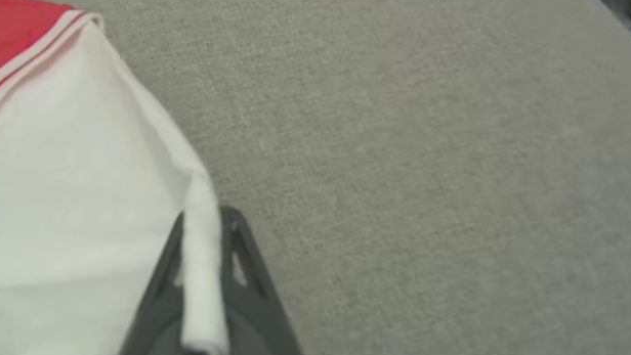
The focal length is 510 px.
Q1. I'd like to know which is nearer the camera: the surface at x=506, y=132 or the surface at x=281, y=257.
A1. surface at x=281, y=257

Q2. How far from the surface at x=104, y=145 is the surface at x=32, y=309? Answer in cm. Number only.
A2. 5.5

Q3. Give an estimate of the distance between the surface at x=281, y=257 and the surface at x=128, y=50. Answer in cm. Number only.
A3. 10.6

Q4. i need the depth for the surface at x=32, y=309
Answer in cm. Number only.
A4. 11.9

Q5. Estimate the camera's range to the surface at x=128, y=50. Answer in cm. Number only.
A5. 19.4

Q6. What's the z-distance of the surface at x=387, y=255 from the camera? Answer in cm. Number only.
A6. 16.9

